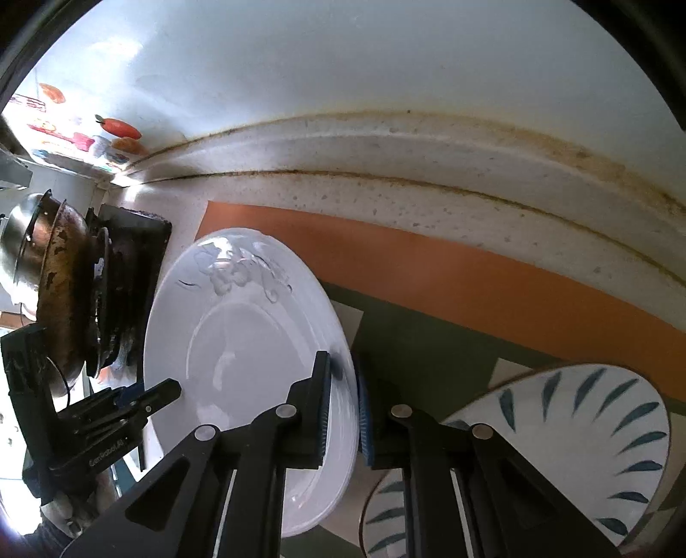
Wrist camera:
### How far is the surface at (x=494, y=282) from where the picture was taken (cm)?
10.9

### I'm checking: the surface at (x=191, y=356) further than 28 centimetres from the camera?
No.

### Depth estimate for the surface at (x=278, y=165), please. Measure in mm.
166

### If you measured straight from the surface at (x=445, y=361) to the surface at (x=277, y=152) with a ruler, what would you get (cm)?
15.3

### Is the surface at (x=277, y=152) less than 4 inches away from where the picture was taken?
No.

